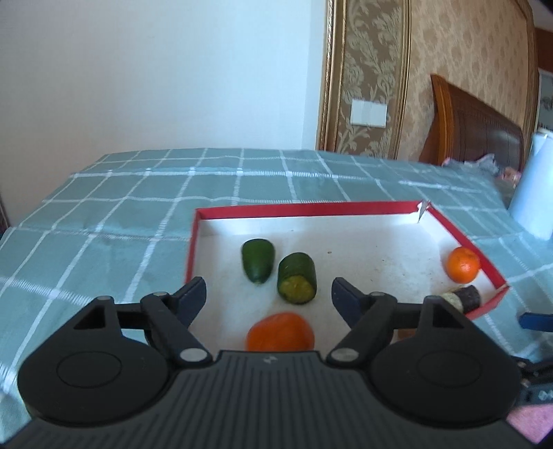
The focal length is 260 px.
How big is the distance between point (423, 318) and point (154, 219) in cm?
32.2

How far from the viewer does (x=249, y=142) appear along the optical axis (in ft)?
2.788

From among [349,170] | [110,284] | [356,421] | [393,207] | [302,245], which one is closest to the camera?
[356,421]

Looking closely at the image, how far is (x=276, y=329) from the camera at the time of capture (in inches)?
5.65

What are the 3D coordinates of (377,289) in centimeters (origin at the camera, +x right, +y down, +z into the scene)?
(10.4, 6.9, 22.9)

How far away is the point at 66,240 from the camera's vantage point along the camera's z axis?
0.256 m

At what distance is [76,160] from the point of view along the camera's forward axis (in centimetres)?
66.4

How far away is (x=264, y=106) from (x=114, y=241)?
27.19 inches

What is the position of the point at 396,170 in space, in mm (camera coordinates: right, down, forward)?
(309, -116, 567)

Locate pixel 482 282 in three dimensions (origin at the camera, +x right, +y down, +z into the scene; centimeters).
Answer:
(24.7, 7.4, 21.7)

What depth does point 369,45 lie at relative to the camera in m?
0.710

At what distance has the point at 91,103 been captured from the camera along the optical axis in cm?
60.2

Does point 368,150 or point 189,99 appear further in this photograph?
point 368,150

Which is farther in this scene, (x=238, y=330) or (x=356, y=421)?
(x=238, y=330)

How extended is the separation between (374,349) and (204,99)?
2.680 ft

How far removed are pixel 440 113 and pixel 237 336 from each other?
1230 mm

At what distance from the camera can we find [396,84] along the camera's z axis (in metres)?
0.823

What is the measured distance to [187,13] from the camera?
0.569 meters

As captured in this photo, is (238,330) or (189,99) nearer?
(238,330)

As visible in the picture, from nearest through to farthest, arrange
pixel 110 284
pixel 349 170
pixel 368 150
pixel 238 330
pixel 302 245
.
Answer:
pixel 238 330, pixel 110 284, pixel 302 245, pixel 349 170, pixel 368 150

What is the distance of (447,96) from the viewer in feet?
2.922

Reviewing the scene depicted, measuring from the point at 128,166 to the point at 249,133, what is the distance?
453mm

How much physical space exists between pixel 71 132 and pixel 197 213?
2.335 ft
